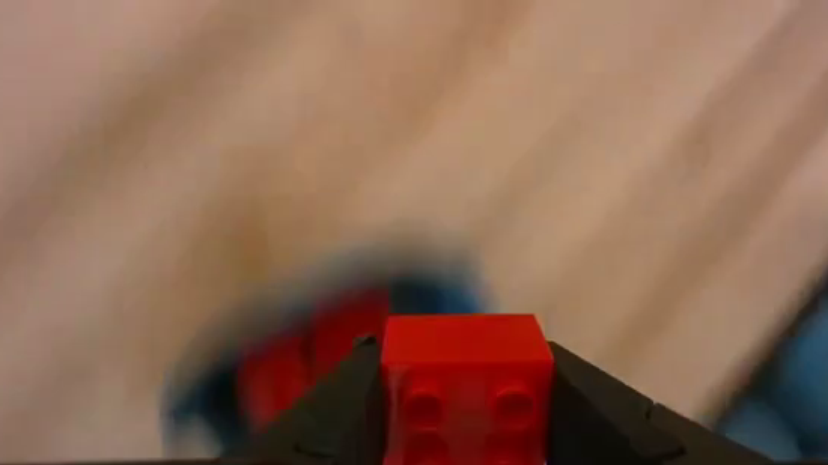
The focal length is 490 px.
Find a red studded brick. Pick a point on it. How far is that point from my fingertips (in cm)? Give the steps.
Where the fingertips would meet: pixel (462, 360), depth ≈ 11.0 cm
Red studded brick: pixel (467, 429), depth ≈ 8.6 cm
Forward = object depth - fingertip depth = 8.6 - 11.0 = -2.4 cm
Right of the fingertips ≈ -0.1 cm
Down from the fingertips ≈ 0.8 cm
Total distance = sqrt(forward^2 + right^2 + down^2) = sqrt((-2.4)^2 + (-0.1)^2 + 0.8^2) = 2.5 cm
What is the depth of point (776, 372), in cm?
28.9
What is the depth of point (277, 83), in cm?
18.2
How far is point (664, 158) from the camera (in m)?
0.240
